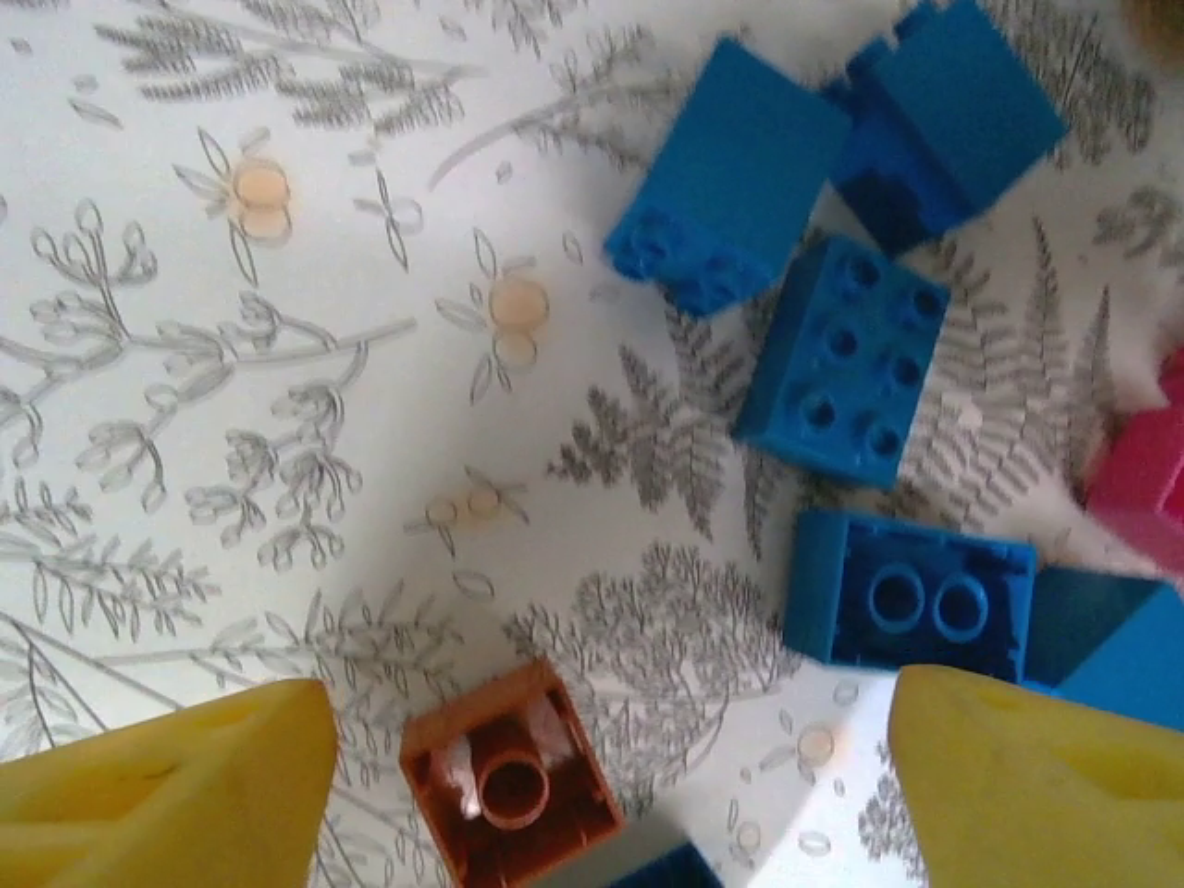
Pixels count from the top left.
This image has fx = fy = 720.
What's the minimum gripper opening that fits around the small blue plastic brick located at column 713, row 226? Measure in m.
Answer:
About 0.031 meters.
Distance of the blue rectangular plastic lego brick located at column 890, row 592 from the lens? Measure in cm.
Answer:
The blue rectangular plastic lego brick located at column 890, row 592 sits about 15.4 centimeters away.
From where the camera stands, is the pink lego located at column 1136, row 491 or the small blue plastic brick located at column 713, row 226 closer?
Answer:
The small blue plastic brick is the nearer one.
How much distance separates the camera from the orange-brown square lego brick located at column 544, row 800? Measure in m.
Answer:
About 0.130 meters.
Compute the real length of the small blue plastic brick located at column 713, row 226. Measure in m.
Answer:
My estimate is 0.048 meters.
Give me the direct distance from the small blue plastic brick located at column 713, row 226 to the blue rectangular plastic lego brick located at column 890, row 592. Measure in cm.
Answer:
approx 8.6 centimeters
